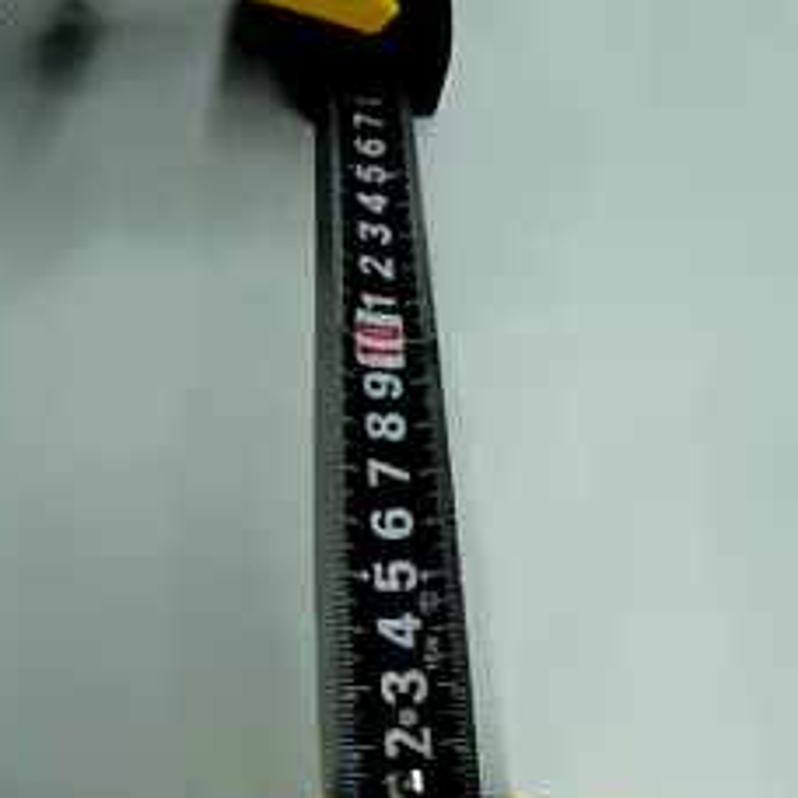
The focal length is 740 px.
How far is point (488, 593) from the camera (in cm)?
13.7
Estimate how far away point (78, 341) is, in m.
0.159
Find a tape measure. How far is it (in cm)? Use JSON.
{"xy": [397, 652], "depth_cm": 11.8}
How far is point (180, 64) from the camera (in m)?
0.194
